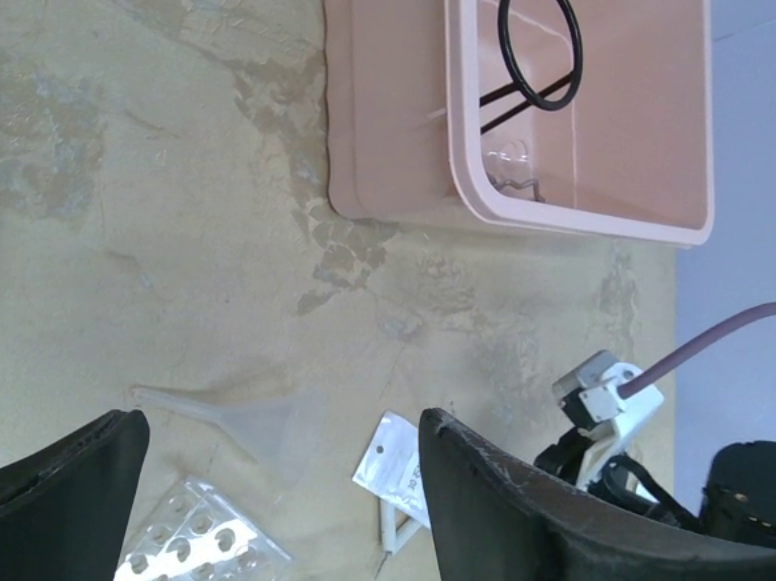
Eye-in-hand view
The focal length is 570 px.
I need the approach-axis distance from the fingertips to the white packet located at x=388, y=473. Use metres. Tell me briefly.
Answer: 0.124 m along the approach axis.
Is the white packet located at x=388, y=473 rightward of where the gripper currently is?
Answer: yes
